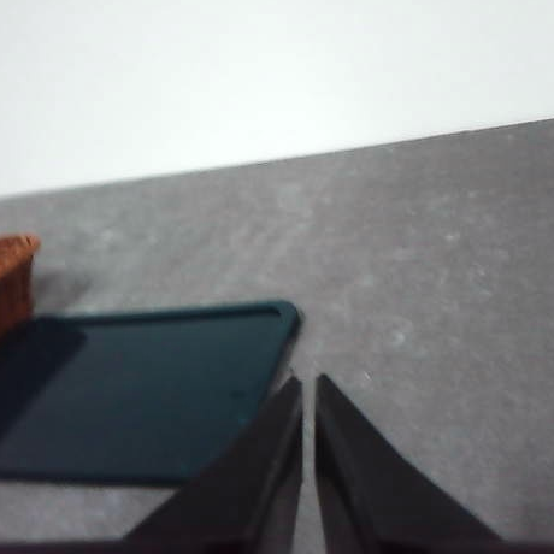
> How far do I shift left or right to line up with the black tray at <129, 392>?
Left: 12.0 centimetres
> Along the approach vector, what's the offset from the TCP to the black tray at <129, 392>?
Approximately 20.8 centimetres
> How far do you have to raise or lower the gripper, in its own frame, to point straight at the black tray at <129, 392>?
Down: 14.3 centimetres
